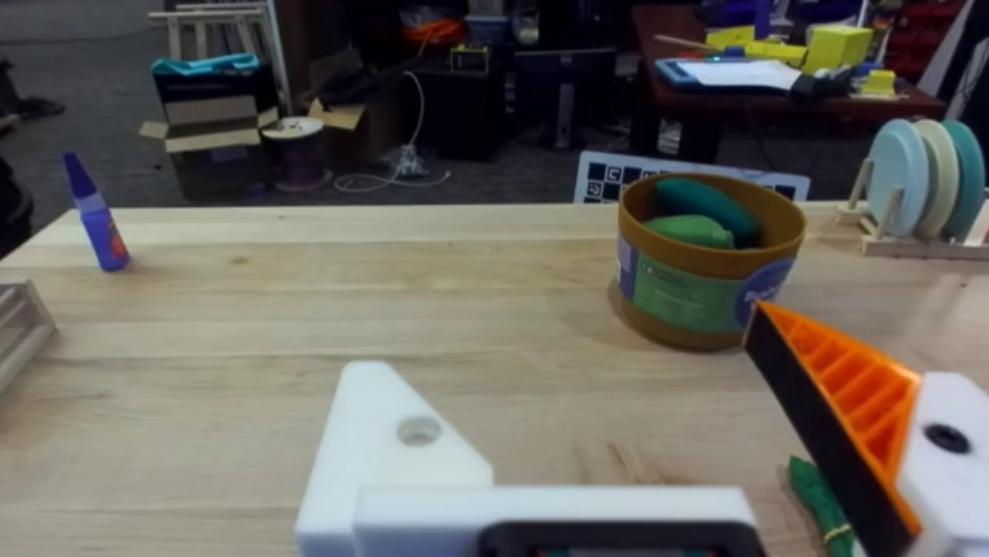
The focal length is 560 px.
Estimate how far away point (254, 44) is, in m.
3.55
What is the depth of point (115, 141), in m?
3.76
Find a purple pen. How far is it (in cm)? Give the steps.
Position in the image: (96, 212)
Endpoints: (69, 152), (118, 269)
Apparent span = sqrt((118 - 69)^2 + (269 - 152)^2) = 127 px
Real span ≈ 11.7 cm
Depth = focal length * real span / apparent span = 560 * 11.7 / 127 = 51.6 cm
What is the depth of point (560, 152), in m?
3.48
